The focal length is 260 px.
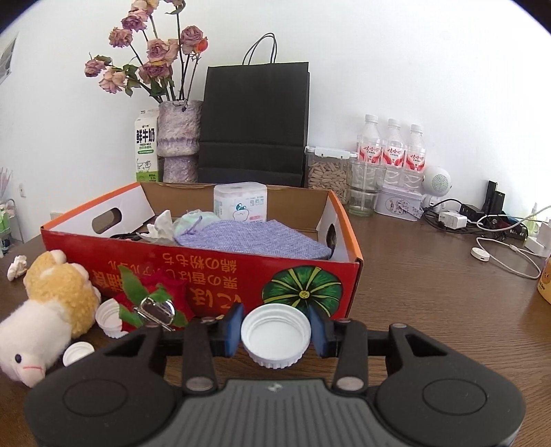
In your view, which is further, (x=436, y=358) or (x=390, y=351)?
(x=390, y=351)

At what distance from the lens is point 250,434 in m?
0.039

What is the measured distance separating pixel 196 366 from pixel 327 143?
648 millimetres

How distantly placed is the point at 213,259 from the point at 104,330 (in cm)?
11.7

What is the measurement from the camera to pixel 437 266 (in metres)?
0.322

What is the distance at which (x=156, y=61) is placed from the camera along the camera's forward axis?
40.4 centimetres

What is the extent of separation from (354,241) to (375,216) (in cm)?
35.0

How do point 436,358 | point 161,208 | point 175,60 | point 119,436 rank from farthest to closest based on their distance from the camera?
1. point 175,60
2. point 161,208
3. point 436,358
4. point 119,436

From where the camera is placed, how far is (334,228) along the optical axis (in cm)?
28.6

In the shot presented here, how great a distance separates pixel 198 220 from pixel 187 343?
0.200 m

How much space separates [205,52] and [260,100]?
286 mm

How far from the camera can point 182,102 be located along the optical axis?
1.700 ft

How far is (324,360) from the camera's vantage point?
17.6 cm

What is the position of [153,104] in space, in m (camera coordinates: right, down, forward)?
(-0.381, -0.449, 0.639)

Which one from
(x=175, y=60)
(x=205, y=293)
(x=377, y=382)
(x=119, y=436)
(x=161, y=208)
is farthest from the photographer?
(x=175, y=60)

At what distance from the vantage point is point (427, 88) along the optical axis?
489mm

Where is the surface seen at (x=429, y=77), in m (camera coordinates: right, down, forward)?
(0.406, -0.453, 0.474)

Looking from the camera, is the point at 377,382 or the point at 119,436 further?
the point at 377,382

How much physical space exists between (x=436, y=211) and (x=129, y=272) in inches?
26.48

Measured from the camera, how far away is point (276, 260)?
0.172 meters

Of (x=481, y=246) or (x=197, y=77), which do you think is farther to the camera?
(x=197, y=77)

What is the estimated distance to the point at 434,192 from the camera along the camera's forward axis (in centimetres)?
54.8

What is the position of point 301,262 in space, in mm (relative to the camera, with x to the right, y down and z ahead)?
(17, 9, 171)
